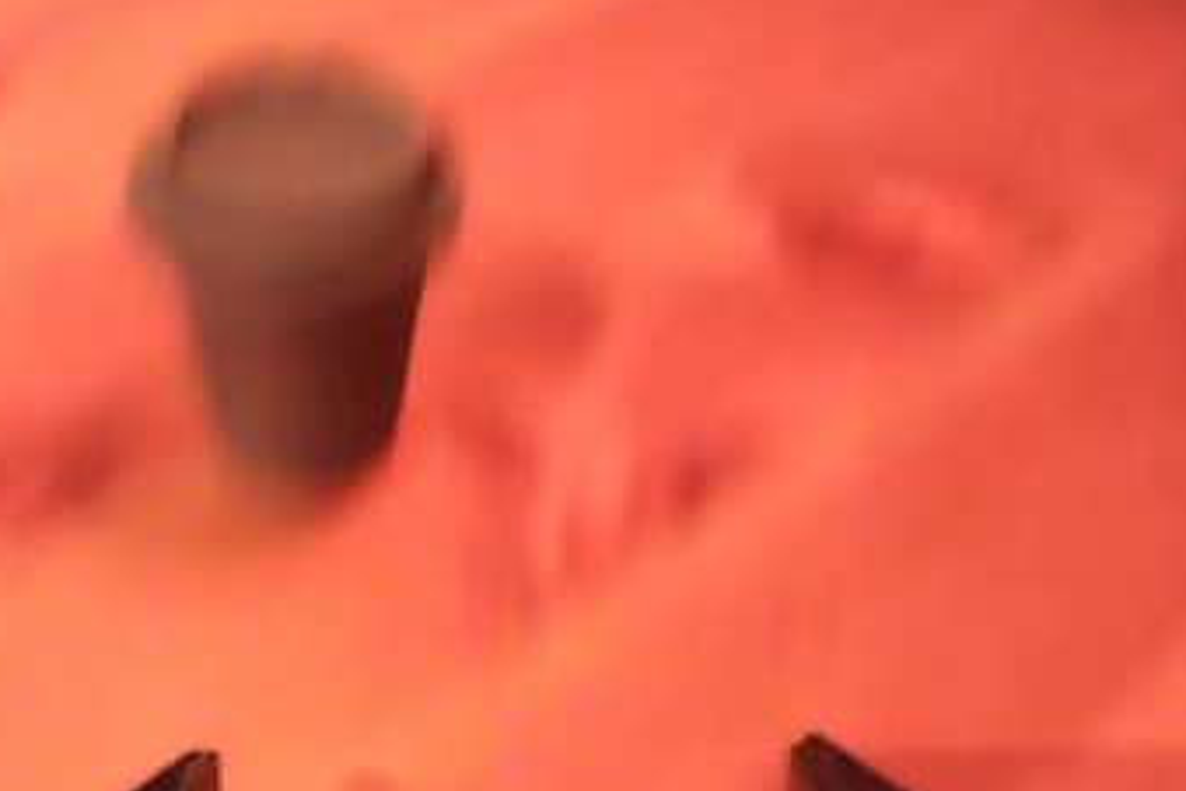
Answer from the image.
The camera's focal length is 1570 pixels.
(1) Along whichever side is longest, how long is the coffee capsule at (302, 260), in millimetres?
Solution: Somewhere around 46 millimetres.
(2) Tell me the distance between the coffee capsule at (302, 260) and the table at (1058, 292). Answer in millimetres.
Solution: The distance is about 113 millimetres.
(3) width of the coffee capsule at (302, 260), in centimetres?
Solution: About 3 centimetres, judging by the image.
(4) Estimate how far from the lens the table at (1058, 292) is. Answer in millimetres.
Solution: I'd say 217 millimetres.
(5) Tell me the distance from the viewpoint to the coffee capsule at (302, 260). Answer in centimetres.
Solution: Around 16 centimetres.
